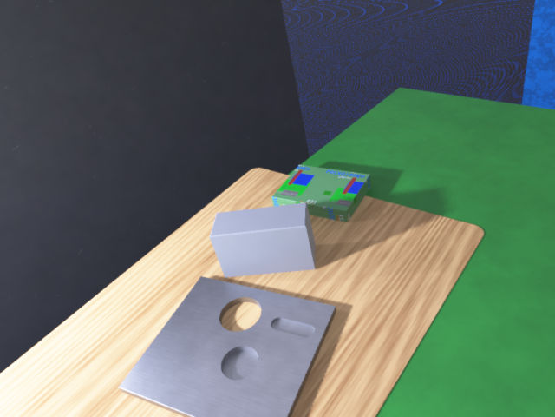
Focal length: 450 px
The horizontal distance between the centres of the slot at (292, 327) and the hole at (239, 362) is 3 inches.
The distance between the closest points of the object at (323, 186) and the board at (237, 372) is 6 inches.
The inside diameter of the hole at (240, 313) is 2 inches.
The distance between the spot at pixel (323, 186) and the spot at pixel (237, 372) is 13 inches.
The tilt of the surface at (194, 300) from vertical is 90°.
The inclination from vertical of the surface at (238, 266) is 0°.
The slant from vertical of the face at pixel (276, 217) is 90°.
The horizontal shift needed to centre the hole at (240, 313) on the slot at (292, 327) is 3 inches.
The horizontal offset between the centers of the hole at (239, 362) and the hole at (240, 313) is 3 inches.
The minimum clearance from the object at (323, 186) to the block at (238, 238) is 2 inches.
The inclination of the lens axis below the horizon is 36°.
